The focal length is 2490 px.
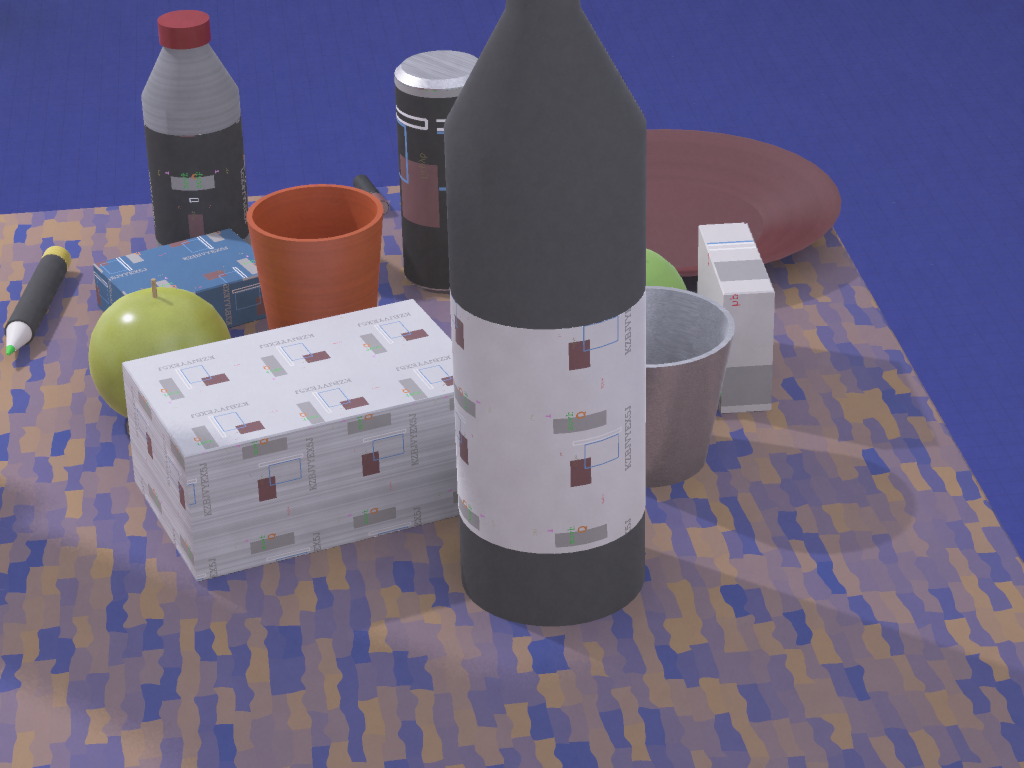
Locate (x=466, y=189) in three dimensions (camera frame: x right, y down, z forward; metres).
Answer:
(-0.019, -0.083, 1.063)

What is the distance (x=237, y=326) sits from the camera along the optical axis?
142.5cm

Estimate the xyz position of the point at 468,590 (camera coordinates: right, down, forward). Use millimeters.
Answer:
(-21, 97, 1173)

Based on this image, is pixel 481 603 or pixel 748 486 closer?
pixel 481 603

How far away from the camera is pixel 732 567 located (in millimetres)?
1192

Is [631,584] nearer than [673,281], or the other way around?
[631,584]

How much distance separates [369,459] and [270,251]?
0.516ft

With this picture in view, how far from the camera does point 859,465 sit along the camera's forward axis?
127.3 cm

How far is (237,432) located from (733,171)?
1.665 feet

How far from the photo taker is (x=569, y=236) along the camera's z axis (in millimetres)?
1057

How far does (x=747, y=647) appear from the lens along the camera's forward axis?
1.13 m

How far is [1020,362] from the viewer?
3.27m

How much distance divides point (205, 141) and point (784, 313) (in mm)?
350

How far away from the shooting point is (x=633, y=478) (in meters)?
1.14

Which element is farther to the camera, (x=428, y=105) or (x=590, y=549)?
(x=428, y=105)

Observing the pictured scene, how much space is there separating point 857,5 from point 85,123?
139.9 cm

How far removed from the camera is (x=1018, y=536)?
2.90 m
